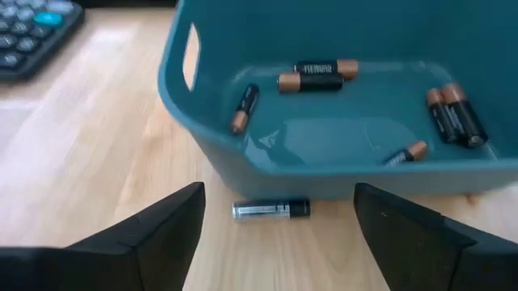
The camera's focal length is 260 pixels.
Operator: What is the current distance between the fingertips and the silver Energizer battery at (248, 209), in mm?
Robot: 36 mm, roughly.
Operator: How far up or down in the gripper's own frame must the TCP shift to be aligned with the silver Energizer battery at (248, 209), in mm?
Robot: It's 22 mm down in the gripper's frame.
